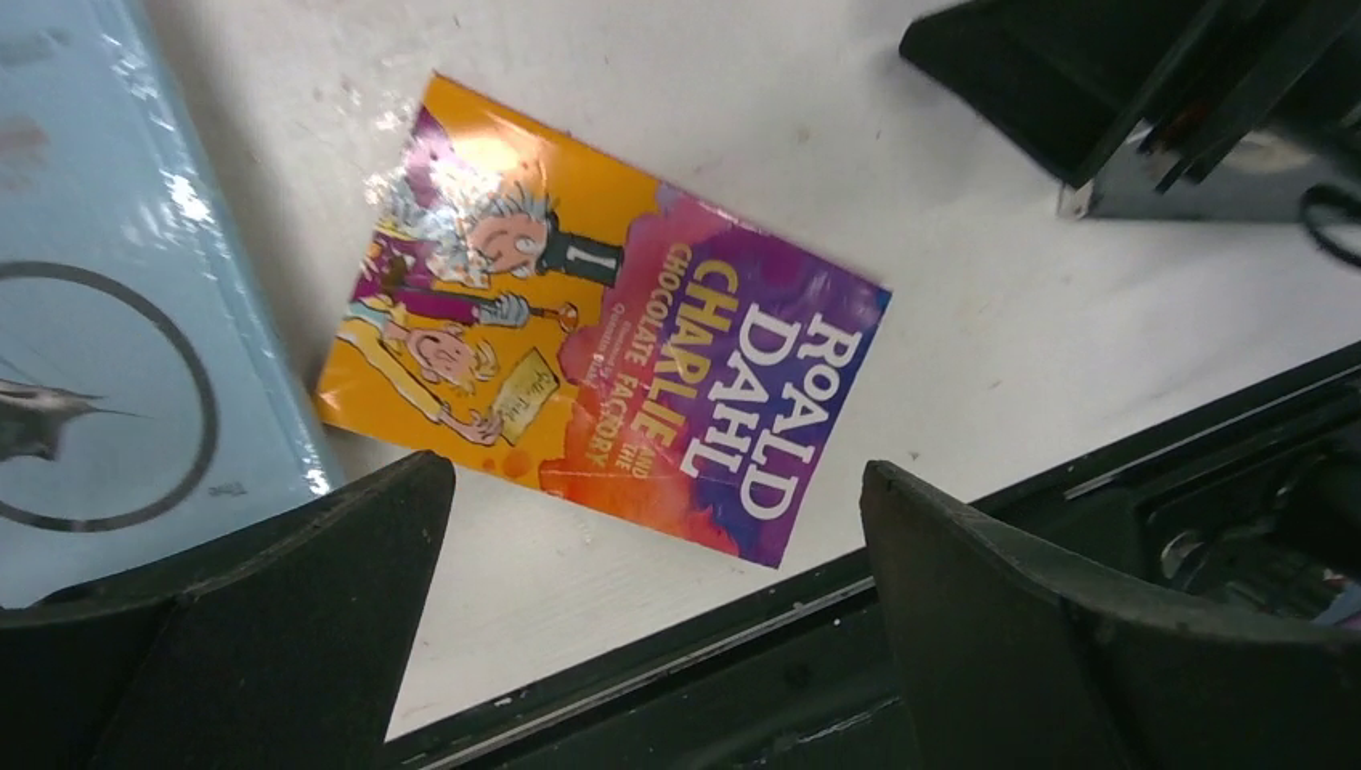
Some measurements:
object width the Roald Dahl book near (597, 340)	5.0 in
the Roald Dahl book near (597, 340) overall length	7.7 in
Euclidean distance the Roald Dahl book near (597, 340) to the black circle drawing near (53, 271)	6.7 in
